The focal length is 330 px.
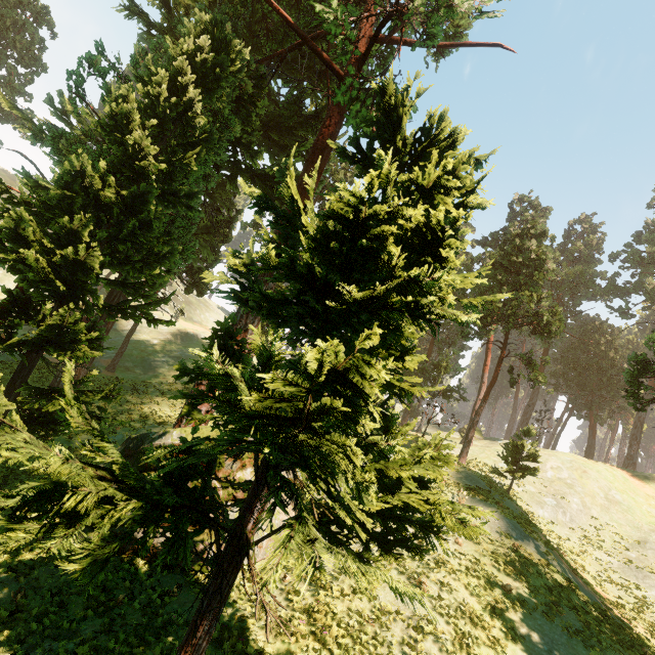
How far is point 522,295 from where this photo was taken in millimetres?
28594

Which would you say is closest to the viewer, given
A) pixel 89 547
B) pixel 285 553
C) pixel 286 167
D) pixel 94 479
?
pixel 285 553

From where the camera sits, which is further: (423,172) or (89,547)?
(423,172)

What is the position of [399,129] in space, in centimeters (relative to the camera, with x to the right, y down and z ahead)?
(175, -480, 795)

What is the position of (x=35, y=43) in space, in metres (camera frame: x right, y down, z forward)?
(-40.51, -39.38, 45.41)

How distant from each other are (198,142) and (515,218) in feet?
160

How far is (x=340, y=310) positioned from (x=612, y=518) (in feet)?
121

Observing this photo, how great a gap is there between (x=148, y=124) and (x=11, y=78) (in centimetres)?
5282

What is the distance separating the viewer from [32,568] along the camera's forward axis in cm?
1194

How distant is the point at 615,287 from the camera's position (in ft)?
152

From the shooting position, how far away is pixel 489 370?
7850 cm

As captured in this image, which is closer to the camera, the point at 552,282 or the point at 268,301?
the point at 268,301

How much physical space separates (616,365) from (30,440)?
65.7 meters

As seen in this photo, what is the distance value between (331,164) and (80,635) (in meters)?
46.7

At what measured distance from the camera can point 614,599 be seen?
1953 cm

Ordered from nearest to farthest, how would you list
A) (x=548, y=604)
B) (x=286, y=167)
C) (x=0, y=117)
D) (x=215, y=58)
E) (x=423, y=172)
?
(x=286, y=167), (x=423, y=172), (x=548, y=604), (x=215, y=58), (x=0, y=117)

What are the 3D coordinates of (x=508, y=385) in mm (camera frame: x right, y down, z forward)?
(41436, 13264, 75125)

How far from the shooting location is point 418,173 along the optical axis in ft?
17.8

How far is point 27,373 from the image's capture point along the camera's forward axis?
514 inches

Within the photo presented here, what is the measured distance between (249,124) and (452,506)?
24658 millimetres

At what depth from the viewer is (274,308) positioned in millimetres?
5777

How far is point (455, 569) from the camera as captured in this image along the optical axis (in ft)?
45.6

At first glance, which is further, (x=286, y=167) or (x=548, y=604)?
(x=548, y=604)
